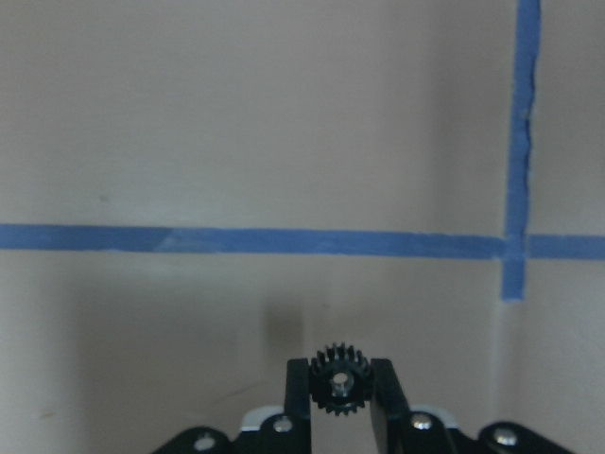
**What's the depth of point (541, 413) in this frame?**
About 0.201 meters from the camera.

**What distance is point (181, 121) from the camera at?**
The camera is 0.181 meters from point (181, 121).

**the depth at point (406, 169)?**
Approximately 0.185 meters.

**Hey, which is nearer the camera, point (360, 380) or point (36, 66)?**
Point (360, 380) is closer.

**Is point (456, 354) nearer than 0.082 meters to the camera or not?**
no

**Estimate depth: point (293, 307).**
Its depth is about 0.192 meters.

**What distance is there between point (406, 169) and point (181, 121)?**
~0.096 meters

